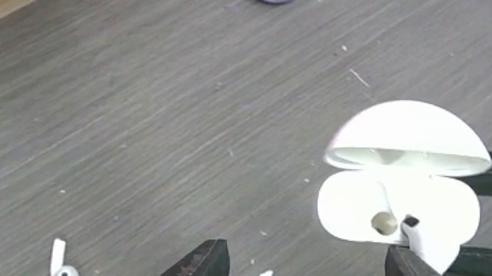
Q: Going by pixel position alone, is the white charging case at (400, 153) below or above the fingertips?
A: In the shot, the white charging case at (400, 153) is above the fingertips.
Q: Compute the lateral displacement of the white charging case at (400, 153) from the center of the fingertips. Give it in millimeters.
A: Roughly 26 millimeters right for the white charging case at (400, 153).
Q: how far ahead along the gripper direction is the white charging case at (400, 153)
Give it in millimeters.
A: Around 17 millimeters to go.
